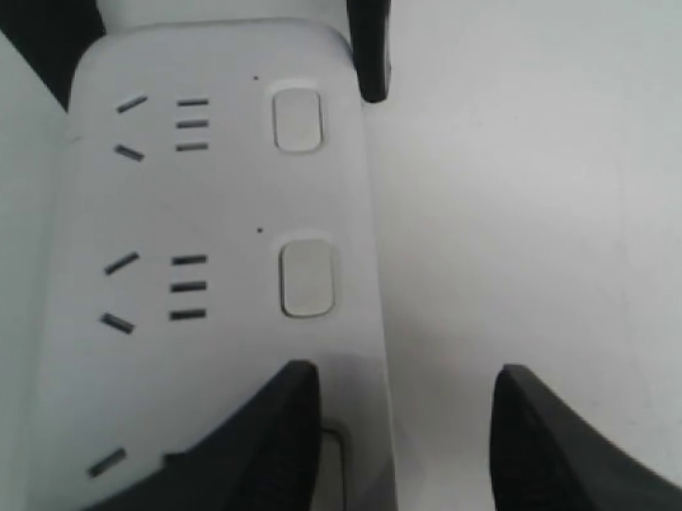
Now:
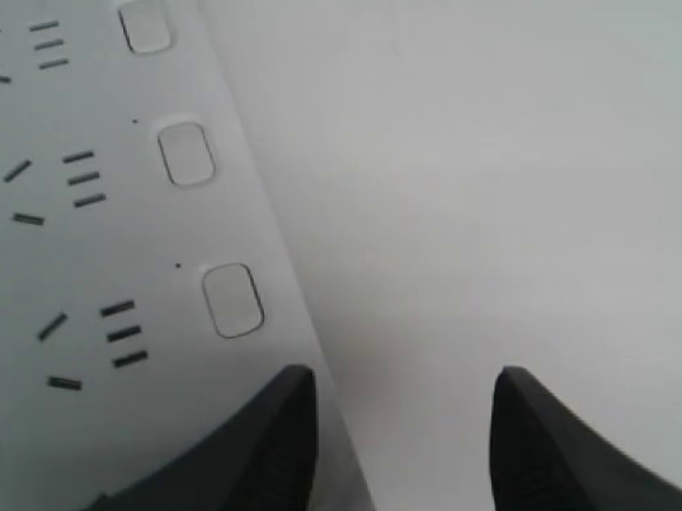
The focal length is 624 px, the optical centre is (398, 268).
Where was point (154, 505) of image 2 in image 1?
on the gripper
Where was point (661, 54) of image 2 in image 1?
out of view
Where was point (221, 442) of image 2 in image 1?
on the gripper
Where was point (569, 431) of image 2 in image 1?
on the gripper
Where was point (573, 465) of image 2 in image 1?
on the gripper
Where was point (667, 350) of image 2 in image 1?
out of view
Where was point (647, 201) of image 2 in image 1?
out of view
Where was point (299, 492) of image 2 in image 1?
on the gripper
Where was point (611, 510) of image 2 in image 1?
on the gripper
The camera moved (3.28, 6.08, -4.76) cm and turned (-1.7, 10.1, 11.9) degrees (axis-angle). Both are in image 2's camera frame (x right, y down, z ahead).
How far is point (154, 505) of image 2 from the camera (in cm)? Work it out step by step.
In image 1: it moves with the camera, so can't triangulate
Depth ≈ 6.8 cm
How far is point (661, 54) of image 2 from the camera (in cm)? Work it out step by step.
In image 1: out of view, so can't triangulate
Depth ≈ 22.8 cm
